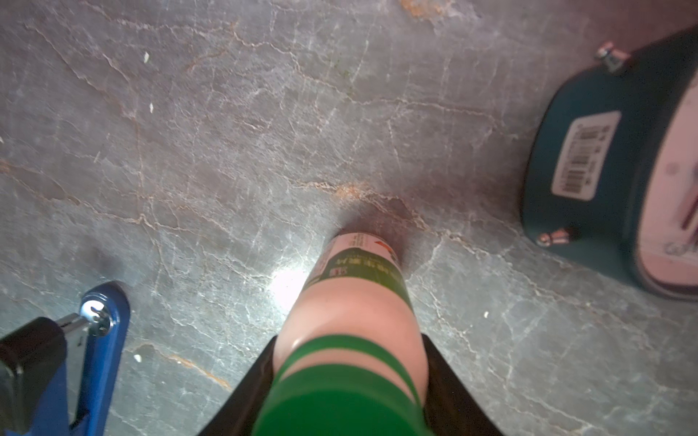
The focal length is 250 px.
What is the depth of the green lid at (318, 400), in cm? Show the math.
Real size: about 3.3 cm
Endpoints: (265, 400), (410, 400)
Size in pixels = 410 - 265 = 145 px
Distance = focal length * real size / size in pixels = 250 * 3.3 / 145 = 5.7 cm
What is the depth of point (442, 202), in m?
0.143
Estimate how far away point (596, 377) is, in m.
0.144
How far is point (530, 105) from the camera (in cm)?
12.9
